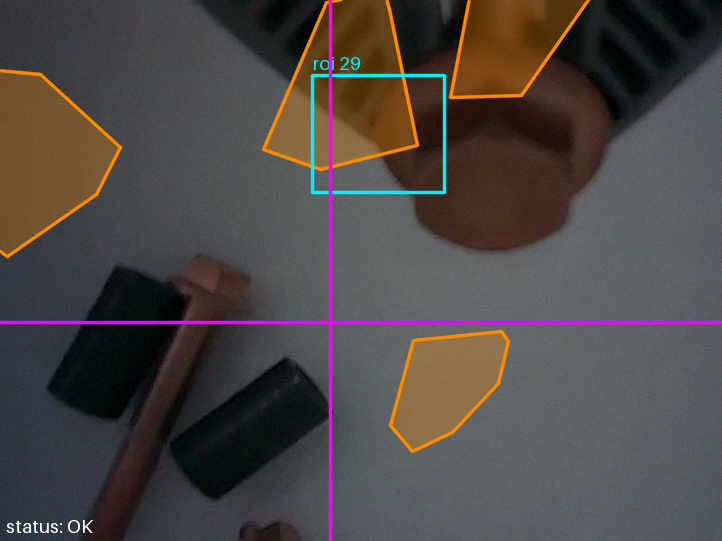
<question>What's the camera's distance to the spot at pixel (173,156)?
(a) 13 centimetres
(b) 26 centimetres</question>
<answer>(b) 26 centimetres</answer>
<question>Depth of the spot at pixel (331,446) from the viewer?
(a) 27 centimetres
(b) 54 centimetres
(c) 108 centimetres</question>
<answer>(a) 27 centimetres</answer>
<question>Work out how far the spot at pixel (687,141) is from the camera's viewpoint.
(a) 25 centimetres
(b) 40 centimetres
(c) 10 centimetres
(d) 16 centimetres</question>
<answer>(a) 25 centimetres</answer>
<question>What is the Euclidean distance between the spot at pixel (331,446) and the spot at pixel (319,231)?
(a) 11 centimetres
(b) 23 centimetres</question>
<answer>(a) 11 centimetres</answer>
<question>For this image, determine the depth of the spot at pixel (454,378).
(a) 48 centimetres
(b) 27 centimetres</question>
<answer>(b) 27 centimetres</answer>
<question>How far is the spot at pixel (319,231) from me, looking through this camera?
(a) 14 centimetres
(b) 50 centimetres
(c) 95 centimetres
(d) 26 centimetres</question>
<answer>(d) 26 centimetres</answer>
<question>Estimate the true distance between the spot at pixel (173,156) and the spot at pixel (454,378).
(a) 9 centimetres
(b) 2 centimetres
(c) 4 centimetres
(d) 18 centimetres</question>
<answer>(d) 18 centimetres</answer>
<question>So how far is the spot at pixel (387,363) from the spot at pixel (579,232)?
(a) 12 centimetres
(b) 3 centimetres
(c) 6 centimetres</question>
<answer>(a) 12 centimetres</answer>
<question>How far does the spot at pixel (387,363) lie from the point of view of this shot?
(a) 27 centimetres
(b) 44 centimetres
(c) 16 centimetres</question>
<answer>(a) 27 centimetres</answer>
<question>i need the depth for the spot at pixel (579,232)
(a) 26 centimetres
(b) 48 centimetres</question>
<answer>(a) 26 centimetres</answer>
